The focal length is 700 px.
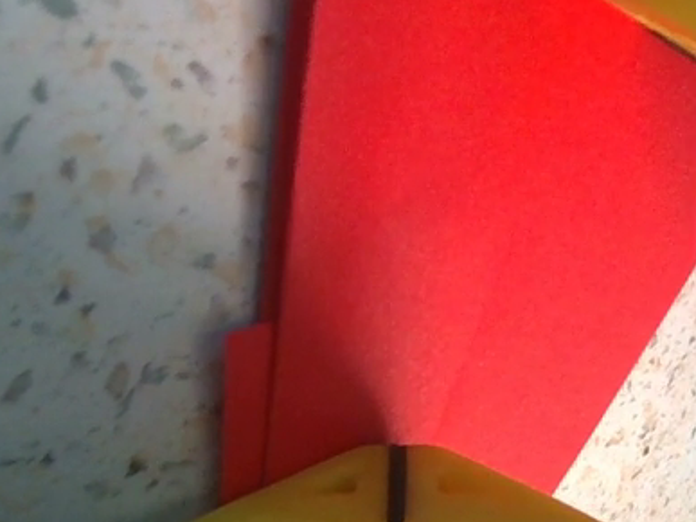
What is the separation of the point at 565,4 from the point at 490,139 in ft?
0.078

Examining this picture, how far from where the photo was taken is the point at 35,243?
62 mm

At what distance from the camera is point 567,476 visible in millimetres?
128

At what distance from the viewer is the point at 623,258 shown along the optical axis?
0.122 metres

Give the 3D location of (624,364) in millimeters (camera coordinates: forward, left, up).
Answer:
(131, -53, -20)

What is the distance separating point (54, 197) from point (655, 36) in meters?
0.097

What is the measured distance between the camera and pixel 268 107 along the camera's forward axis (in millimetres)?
73

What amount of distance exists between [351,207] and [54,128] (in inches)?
1.26

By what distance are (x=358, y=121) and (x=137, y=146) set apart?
0.024m

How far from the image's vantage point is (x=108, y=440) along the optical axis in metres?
0.071

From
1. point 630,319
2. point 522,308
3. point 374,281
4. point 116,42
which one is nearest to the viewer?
point 116,42

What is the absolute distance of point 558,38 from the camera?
0.318 ft

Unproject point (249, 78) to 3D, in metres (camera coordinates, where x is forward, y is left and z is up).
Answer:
(0.071, 0.010, 0.019)

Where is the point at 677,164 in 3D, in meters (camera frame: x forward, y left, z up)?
(0.126, -0.061, 0.018)

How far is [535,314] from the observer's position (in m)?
0.108

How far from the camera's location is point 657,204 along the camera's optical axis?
0.410ft

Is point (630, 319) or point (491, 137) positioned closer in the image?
point (491, 137)

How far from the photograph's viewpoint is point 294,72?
0.240 ft

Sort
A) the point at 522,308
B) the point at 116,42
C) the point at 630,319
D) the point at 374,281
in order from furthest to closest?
1. the point at 630,319
2. the point at 522,308
3. the point at 374,281
4. the point at 116,42

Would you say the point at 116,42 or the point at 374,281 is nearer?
the point at 116,42

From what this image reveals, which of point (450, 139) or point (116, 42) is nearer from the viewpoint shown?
point (116, 42)

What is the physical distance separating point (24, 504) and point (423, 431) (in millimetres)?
50
